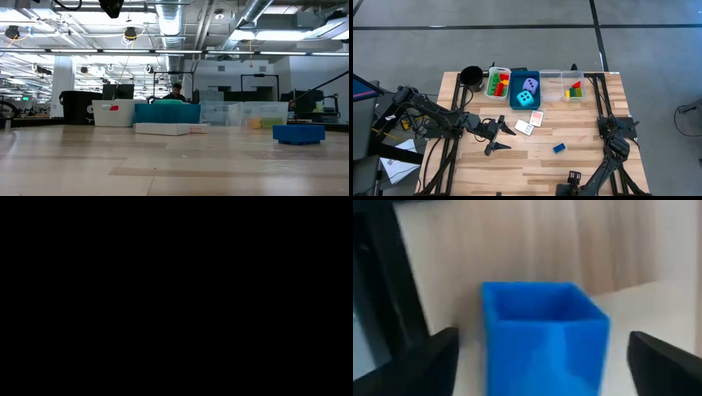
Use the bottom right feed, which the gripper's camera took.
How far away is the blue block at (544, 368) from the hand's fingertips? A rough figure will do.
around 3 cm
